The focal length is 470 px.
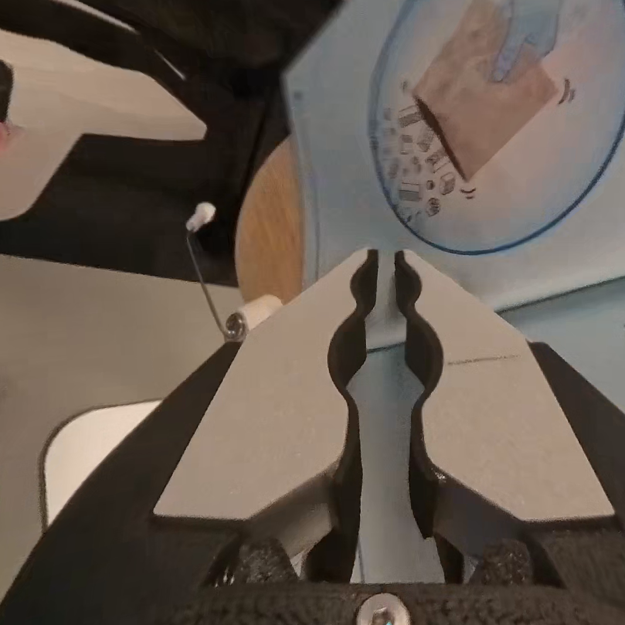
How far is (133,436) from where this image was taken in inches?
3.28

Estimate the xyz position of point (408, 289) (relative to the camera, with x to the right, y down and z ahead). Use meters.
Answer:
(0.026, -0.006, 0.118)

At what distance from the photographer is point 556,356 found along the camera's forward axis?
0.086 metres

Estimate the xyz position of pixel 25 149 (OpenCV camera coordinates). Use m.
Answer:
(-0.081, -0.048, 0.153)

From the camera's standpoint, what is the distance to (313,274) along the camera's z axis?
167 mm

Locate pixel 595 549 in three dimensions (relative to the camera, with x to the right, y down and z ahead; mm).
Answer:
(37, 30, 57)

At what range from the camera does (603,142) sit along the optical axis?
0.332ft

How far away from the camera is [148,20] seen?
1643mm

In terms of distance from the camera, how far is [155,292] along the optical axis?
1.213 feet

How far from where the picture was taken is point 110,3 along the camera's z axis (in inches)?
62.72

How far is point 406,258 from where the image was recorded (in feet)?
0.403

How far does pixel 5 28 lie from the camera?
0.162 m
